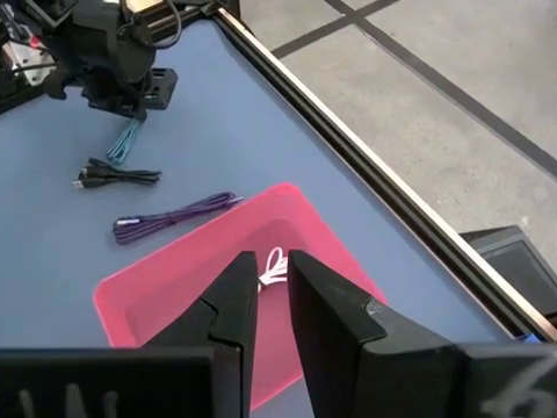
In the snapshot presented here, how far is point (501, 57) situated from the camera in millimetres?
1836

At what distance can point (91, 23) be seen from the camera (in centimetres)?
36.1

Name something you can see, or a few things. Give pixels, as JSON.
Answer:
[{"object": "black cable", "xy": [120, 178]}]

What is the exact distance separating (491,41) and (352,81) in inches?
29.01

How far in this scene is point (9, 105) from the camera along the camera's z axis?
0.574 metres

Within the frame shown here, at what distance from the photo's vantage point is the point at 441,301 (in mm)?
446

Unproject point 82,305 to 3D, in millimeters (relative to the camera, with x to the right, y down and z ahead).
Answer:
(-234, 116, 433)

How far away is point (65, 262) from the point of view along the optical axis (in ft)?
1.501

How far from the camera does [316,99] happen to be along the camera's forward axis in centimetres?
57.6

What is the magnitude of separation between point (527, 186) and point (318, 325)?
1.696 m

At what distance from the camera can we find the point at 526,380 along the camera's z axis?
3.8 cm

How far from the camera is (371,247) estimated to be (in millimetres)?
476

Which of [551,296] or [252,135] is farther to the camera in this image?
[551,296]

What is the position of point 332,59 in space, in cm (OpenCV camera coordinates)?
(24.9, -70.0, 180.2)

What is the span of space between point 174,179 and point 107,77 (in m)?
0.155

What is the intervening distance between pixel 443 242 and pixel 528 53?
1844 millimetres

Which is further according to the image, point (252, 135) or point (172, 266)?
point (252, 135)

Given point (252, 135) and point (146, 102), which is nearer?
point (146, 102)
